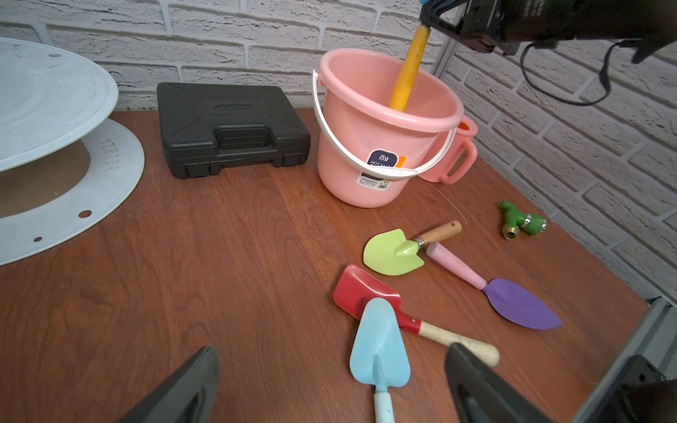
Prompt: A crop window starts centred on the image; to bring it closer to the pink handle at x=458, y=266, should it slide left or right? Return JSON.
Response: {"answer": "right"}

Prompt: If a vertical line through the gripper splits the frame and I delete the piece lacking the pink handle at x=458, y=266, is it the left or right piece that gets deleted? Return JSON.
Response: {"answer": "left"}

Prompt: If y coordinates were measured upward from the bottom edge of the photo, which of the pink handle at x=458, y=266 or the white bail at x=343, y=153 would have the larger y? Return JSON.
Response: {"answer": "the white bail"}

